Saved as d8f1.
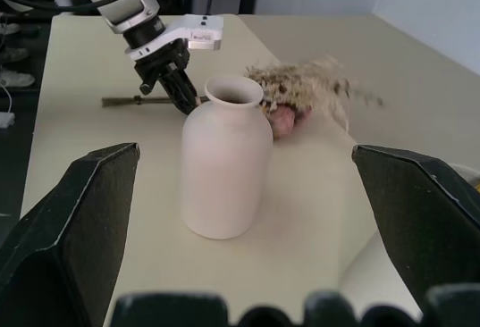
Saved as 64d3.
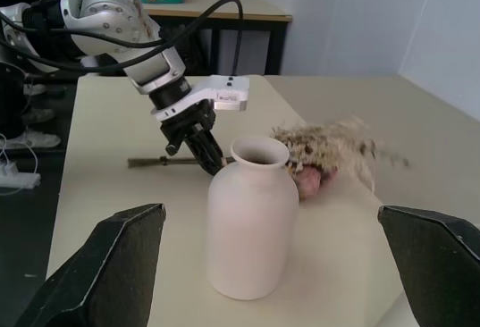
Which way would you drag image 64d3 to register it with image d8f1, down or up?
Up.
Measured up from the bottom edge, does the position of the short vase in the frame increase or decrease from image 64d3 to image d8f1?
Increase.
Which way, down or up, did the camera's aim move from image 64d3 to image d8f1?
Down.
